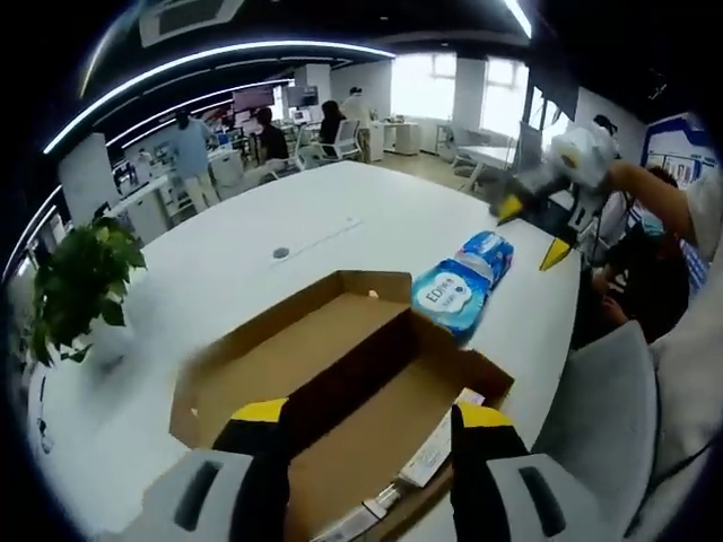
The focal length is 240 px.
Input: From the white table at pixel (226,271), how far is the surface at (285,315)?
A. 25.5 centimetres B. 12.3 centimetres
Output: A
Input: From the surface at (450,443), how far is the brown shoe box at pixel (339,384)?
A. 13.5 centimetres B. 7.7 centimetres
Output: A
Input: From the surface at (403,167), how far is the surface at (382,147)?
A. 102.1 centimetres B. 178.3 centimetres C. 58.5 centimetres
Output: C
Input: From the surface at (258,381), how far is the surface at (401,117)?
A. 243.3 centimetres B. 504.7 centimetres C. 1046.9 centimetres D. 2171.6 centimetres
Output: B
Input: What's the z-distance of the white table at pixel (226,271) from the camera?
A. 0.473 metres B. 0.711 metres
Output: A
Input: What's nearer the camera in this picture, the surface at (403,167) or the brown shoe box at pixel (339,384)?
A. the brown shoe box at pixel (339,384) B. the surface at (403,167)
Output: A
